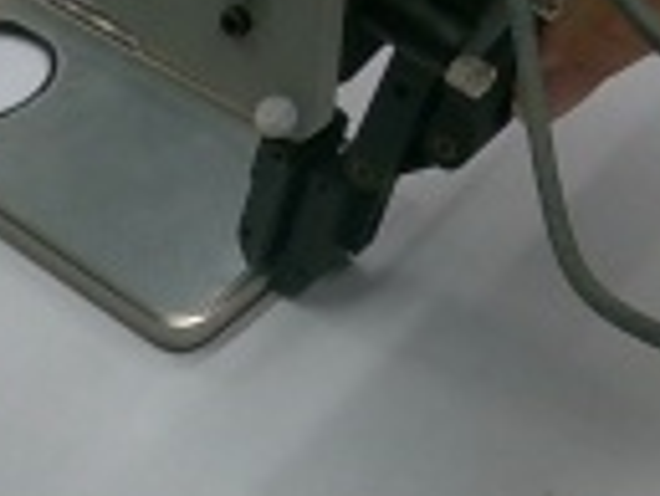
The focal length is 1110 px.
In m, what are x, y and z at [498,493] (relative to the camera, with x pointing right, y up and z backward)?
(0.034, -0.050, -0.230)

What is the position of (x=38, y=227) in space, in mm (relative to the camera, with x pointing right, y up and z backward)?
(-76, 5, -284)

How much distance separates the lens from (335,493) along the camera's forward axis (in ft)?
0.753

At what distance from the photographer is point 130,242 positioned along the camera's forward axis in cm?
28.1

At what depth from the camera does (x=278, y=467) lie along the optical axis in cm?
23.3

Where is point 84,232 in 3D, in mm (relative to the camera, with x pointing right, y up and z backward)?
(-64, 4, -283)

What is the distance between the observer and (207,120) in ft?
1.042

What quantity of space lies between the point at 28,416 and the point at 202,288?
0.052 meters

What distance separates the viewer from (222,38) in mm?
150

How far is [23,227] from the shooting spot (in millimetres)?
283

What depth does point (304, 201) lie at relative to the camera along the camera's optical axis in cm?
24.8

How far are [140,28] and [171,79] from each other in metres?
0.178

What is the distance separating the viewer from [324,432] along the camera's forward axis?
0.787 feet

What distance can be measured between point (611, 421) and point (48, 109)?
0.180 m

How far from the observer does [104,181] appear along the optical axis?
298 mm

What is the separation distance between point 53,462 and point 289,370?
5.5 cm

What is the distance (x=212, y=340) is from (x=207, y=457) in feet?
0.108

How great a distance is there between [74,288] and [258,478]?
0.234 ft
